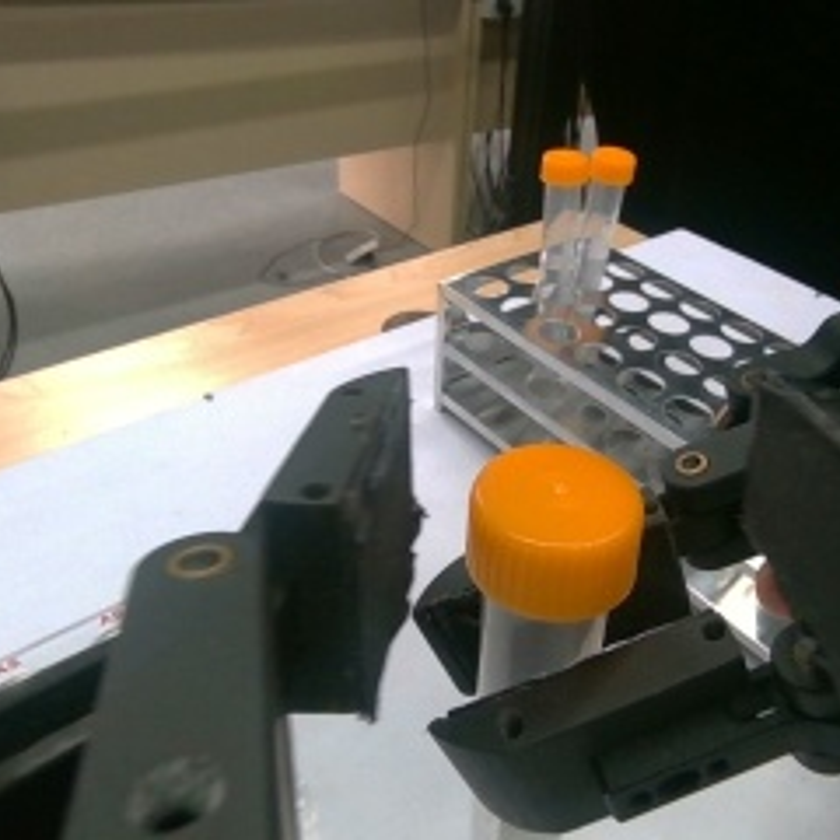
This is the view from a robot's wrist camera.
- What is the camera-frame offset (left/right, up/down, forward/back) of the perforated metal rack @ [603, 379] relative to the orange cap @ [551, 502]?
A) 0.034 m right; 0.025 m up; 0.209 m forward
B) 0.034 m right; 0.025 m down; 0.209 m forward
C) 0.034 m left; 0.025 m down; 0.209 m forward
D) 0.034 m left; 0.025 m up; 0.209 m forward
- A) 0.034 m right; 0.025 m up; 0.209 m forward
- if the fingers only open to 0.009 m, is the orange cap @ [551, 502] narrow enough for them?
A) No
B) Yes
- A) No
